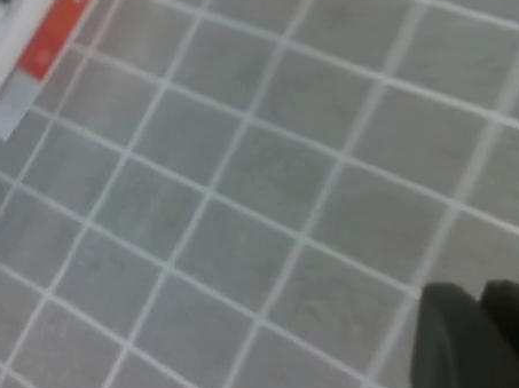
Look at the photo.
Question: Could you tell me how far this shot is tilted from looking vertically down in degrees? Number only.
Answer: 24

